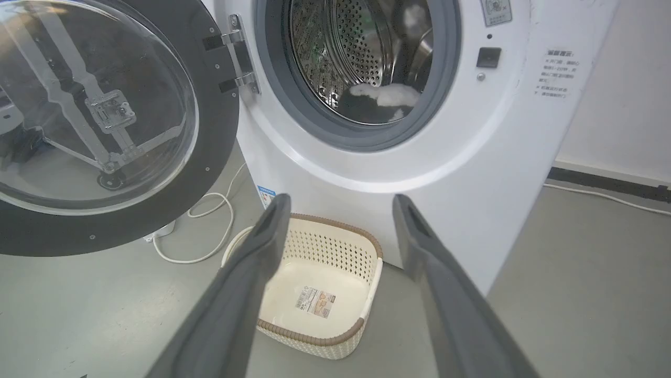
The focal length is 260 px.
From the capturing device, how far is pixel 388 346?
500mm

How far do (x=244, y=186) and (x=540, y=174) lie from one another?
2.919 ft

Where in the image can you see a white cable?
[231, 218]

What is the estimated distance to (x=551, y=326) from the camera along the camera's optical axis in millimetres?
484

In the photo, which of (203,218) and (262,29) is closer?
(262,29)

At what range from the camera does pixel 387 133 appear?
418 mm

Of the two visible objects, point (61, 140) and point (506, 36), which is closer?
point (506, 36)

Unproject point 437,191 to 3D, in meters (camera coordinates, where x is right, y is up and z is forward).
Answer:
(0.166, -0.006, 0.409)

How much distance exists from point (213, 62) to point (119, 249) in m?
0.722

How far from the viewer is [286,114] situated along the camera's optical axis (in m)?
0.521

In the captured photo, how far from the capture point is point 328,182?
0.544 meters

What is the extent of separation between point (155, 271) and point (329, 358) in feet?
1.817

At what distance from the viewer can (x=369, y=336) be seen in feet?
1.707

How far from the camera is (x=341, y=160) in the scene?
0.511m

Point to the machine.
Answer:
(471, 158)

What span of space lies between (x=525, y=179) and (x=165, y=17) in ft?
1.798

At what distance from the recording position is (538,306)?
0.516 metres

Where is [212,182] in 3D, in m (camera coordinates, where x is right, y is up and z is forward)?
(-0.243, 0.009, 0.513)

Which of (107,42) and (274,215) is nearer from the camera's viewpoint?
(274,215)
